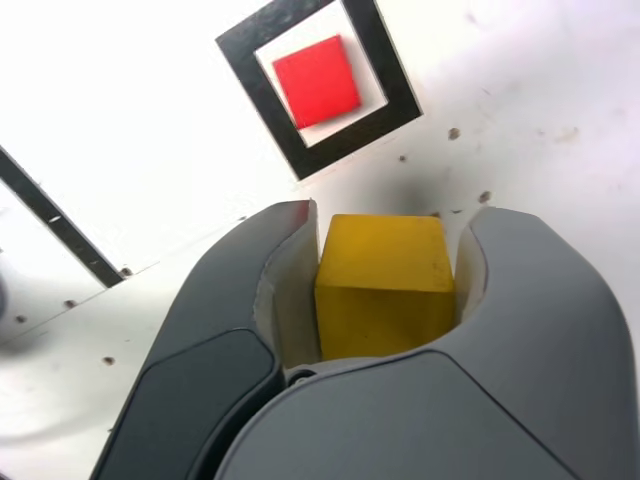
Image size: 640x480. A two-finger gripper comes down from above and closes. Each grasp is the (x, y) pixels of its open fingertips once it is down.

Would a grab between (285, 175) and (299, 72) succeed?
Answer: No

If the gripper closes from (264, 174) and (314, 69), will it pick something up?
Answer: No

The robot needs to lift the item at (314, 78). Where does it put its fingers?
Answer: [[272, 99], [364, 61]]

